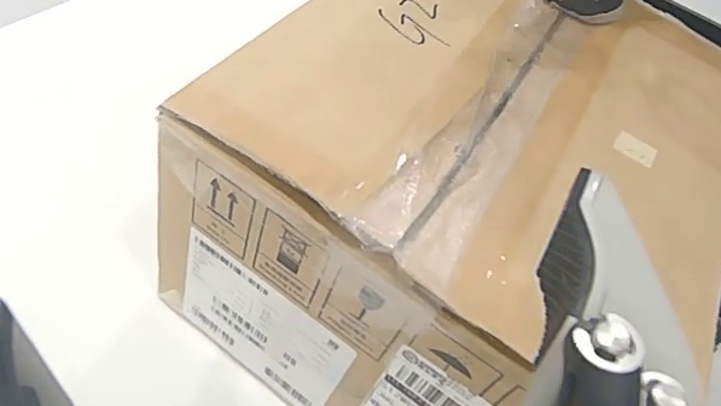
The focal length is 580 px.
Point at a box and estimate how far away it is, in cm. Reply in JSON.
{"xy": [362, 189], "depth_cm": 23.8}
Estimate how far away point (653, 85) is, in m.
0.330
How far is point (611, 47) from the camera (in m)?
0.346
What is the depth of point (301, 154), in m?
0.246
